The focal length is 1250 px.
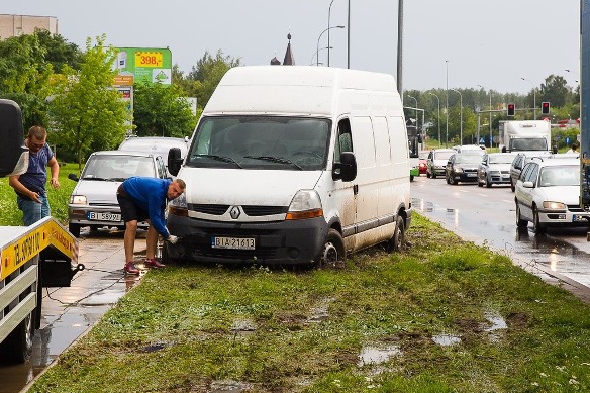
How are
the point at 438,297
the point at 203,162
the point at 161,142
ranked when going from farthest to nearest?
the point at 161,142
the point at 203,162
the point at 438,297

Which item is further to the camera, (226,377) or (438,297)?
(438,297)

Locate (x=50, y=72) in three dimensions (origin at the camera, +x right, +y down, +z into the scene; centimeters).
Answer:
(-1025, -520, 5262)

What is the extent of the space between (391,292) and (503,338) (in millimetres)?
3321

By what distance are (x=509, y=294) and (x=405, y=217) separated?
6706mm

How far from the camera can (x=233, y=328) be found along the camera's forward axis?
36.2 feet

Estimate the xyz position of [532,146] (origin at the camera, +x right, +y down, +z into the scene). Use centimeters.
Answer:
(1174, -244, 6151)

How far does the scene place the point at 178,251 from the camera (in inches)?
611

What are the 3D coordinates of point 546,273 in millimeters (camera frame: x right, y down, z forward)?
(3424, 1047, 16962)

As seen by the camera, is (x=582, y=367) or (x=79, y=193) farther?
(x=79, y=193)

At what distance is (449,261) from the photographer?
16.7 metres

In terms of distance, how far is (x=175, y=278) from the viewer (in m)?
14.5

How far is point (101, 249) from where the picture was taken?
2020cm

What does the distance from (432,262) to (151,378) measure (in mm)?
8650

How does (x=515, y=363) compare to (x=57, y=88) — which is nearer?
(x=515, y=363)

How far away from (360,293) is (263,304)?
58.7 inches

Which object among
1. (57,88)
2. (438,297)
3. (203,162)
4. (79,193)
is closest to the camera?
(438,297)

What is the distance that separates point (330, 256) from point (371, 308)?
3598mm

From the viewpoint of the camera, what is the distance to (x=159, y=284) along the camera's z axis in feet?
45.6

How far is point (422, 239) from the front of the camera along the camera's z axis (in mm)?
21838

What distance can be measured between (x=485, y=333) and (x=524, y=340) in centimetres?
58

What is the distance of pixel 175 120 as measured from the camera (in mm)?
68556

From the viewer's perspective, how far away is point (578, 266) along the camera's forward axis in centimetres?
1846
